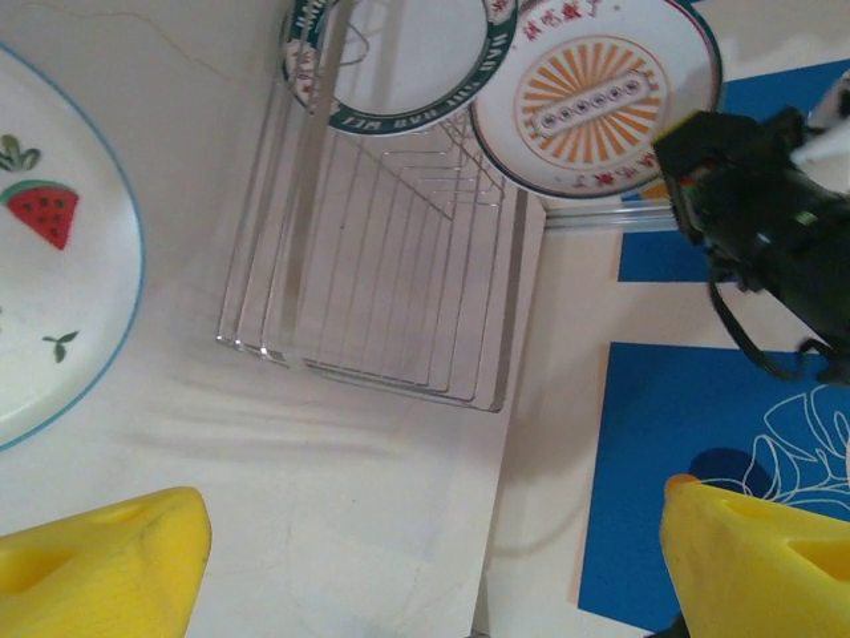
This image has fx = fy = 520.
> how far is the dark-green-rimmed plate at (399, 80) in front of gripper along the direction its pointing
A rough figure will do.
Around 0.36 metres.
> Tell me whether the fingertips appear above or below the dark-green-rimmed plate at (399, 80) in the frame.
Below.
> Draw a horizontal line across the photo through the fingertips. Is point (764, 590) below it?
Yes.
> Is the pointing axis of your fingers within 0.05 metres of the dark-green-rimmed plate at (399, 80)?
No.
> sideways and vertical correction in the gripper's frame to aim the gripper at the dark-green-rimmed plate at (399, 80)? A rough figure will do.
Left by 0.02 metres, then up by 0.06 metres.
